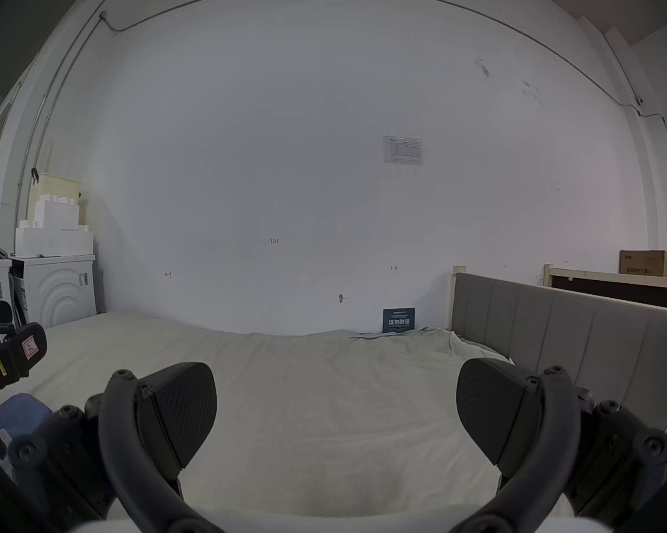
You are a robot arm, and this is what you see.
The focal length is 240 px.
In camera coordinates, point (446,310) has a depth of 1.23 m.
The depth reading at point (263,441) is 0.43 m.
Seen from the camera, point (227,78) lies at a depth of 1.09 m.
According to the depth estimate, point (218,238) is 1.17 m from the camera.
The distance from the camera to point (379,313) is 1.22 m.
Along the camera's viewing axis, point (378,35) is 1.09 m out.
